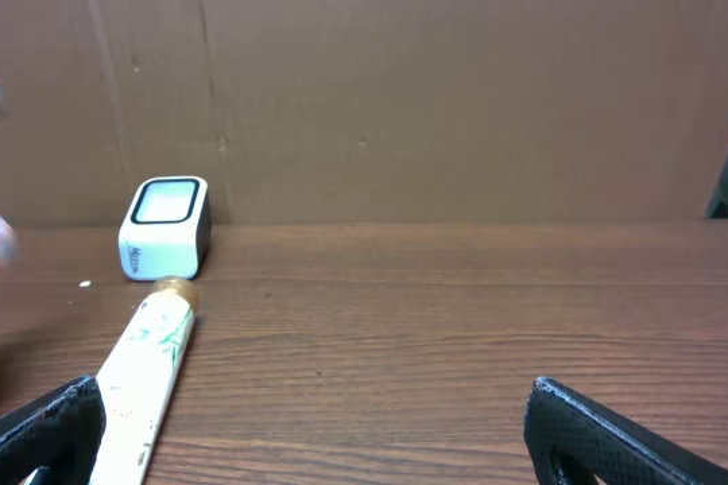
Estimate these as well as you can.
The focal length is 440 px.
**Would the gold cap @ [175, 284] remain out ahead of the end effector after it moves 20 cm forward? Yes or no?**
yes

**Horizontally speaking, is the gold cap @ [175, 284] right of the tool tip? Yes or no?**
no

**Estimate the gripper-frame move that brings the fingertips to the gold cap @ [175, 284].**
13.3 cm left, 14.4 cm down, 29.4 cm forward

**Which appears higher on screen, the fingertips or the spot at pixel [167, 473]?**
the fingertips

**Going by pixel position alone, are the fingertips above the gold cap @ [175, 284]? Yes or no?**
no

